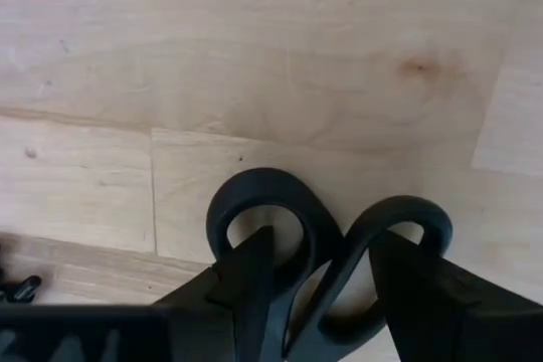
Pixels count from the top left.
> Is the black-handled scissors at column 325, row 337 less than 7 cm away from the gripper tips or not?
yes
